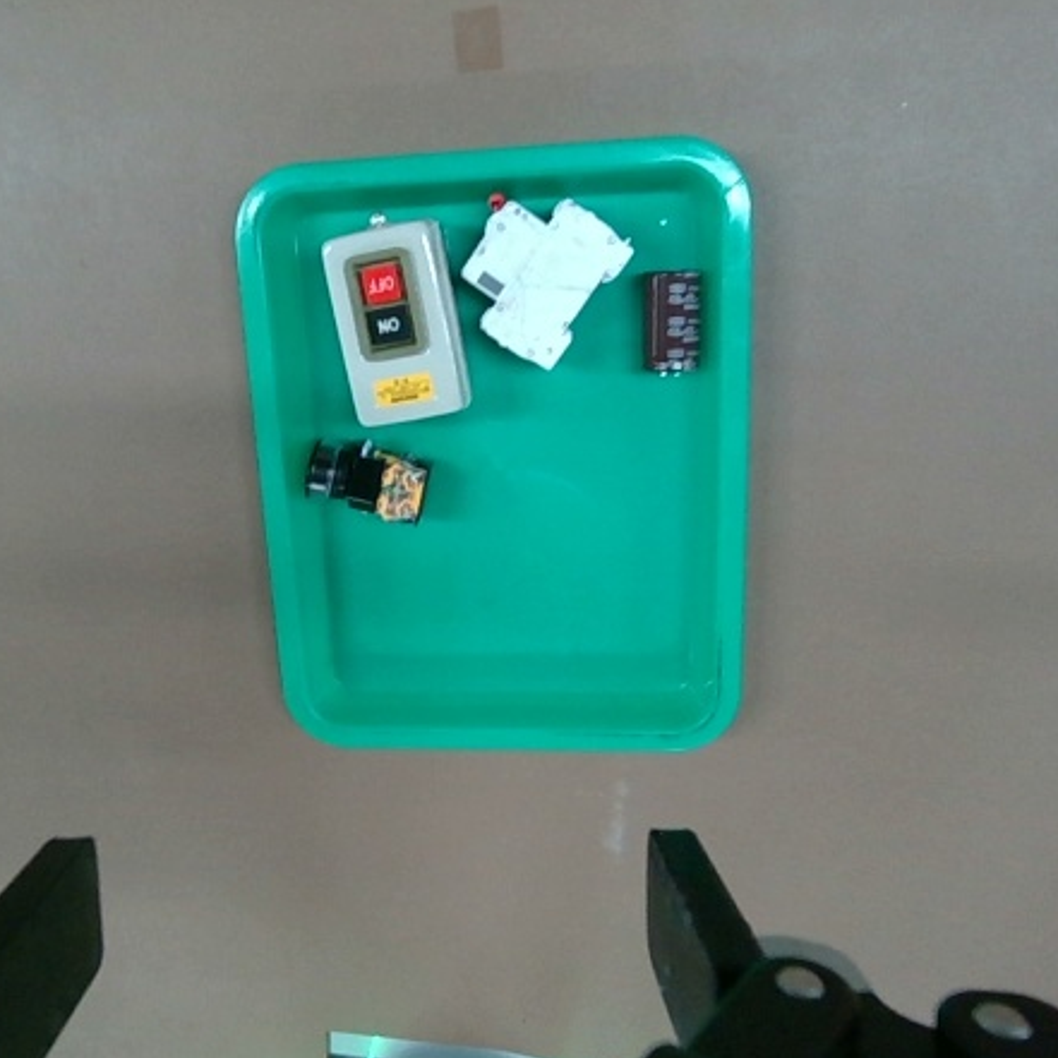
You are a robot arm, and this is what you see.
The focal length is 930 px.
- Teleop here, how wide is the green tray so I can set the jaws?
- Roughly 0.260 meters.
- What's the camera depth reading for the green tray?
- Roughly 0.543 meters.
